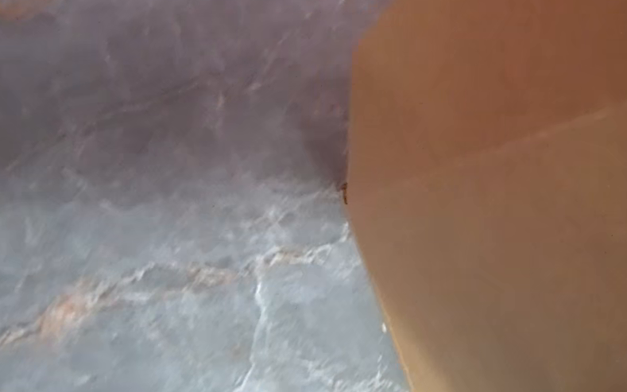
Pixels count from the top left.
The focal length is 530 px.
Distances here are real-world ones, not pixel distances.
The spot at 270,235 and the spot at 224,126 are 41mm apart.
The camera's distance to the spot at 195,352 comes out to 204mm.
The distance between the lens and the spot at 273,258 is 207mm.
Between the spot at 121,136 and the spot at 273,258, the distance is 67mm.
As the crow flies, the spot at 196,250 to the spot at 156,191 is 24mm.
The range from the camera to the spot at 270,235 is 207mm.
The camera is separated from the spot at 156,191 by 206mm.
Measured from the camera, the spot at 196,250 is 206mm away.
